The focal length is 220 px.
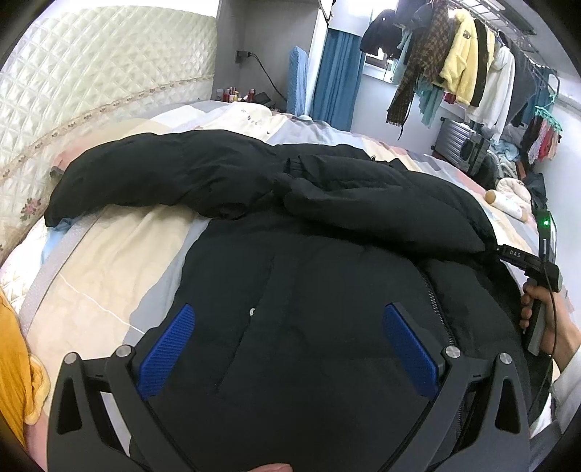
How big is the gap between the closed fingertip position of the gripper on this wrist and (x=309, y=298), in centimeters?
7.7

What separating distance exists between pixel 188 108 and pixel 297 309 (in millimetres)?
646

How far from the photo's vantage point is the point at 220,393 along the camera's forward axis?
127 mm

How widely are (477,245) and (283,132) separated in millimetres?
610

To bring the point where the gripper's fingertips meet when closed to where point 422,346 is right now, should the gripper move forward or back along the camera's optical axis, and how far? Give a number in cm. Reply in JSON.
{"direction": "back", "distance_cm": 6.2}

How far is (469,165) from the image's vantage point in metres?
1.397

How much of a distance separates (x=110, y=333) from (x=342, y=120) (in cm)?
224.5

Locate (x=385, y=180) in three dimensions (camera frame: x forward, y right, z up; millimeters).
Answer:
(288, 139, 83)

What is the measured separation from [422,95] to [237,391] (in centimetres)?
210.8

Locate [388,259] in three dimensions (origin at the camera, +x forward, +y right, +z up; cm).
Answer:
(26.1, 12.6, -2.5)

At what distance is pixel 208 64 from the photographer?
0.750 m

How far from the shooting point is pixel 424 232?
257 millimetres

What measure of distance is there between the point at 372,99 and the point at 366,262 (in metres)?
2.169

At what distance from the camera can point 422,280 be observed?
241 mm

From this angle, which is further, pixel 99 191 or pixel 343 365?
pixel 99 191

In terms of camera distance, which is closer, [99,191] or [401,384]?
[401,384]

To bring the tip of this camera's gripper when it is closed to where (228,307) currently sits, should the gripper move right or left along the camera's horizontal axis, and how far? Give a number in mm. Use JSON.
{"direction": "left", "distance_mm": 52}

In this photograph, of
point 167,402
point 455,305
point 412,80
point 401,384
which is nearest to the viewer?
point 167,402

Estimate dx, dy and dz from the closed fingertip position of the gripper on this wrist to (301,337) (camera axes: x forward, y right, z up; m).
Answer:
(0.040, 0.011, -0.045)

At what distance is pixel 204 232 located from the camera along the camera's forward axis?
0.278m

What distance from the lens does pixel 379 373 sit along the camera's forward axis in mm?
147

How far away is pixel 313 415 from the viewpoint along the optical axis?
0.121m

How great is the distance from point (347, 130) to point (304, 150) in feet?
6.068

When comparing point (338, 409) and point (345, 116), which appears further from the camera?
point (345, 116)

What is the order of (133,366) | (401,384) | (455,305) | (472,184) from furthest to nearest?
1. (472,184)
2. (455,305)
3. (401,384)
4. (133,366)

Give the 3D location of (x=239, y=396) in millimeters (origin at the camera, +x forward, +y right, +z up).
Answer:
(128, -34, -111)

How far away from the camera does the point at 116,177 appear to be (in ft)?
0.782
